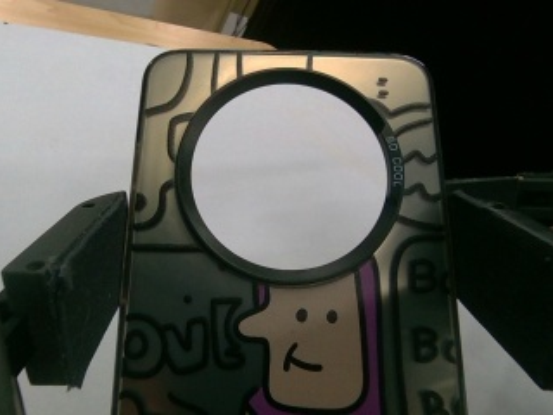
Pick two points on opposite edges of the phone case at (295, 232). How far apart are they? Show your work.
True span ≈ 7.0 cm
Opposite edges: (127, 232), (444, 232)
Apparent span = 444 − 127 = 317 px
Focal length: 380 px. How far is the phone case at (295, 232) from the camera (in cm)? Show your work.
Depth = focal length × true span / apparent span = 380 × 7.0 / 317 = 8.4 cm
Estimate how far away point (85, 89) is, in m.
0.271
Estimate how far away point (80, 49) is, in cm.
30.4
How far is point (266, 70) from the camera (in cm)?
9.2
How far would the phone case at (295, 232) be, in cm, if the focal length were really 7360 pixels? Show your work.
Depth = focal length × true span / apparent span = 7360 × 7.0 / 317 = 162.5 cm
